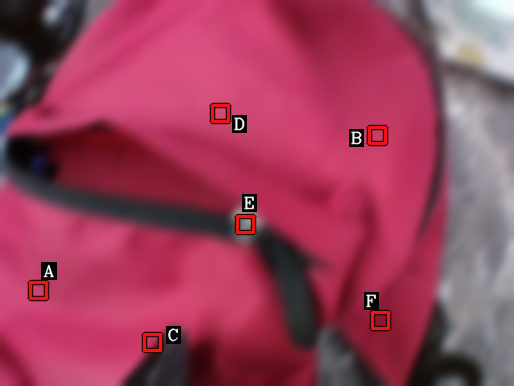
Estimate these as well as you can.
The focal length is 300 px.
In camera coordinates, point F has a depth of 5.8 inches.
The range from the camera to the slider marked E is 3.9 inches.
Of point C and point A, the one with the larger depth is point A.
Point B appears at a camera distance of 5.8 inches.
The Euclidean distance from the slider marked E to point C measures 2.3 inches.
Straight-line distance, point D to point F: 5.9 inches.
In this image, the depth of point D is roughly 6.5 inches.
